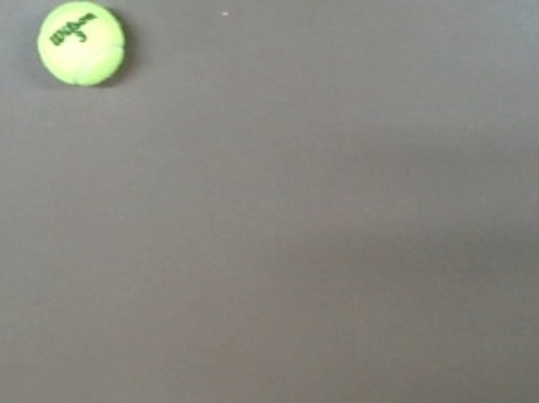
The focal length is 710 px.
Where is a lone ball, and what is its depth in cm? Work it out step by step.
Pixel: (79, 43)
Edge pixels: (37, 43), (127, 43)
Span in pixels = 127 - 37 = 90 px
True span ≈ 7.2 cm
Distance = focal length * true span / span in pixels = 710 * 7.2 / 90 = 56.8 cm
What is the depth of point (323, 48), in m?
0.62
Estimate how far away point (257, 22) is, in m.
0.62
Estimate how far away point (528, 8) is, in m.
0.61
